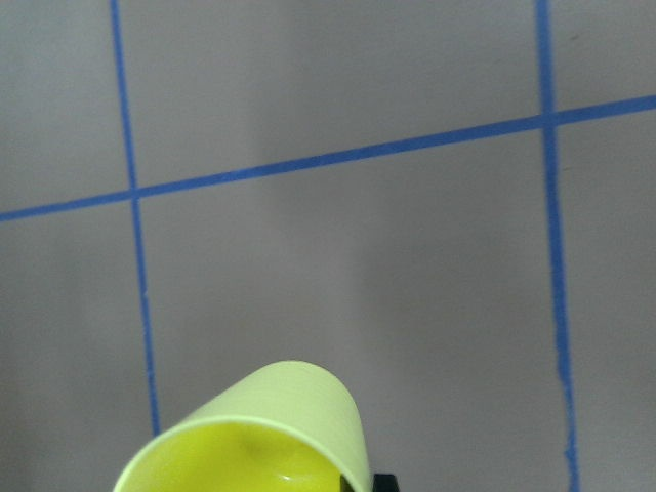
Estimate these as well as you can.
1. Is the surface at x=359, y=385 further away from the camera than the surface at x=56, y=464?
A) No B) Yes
A) No
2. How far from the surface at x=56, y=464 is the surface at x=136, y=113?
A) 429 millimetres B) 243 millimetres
A) 429 millimetres
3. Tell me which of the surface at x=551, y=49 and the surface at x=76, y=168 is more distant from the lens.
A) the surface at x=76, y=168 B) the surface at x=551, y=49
A) the surface at x=76, y=168
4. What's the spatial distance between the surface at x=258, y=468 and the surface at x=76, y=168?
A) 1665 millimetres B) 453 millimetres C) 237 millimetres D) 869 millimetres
B) 453 millimetres
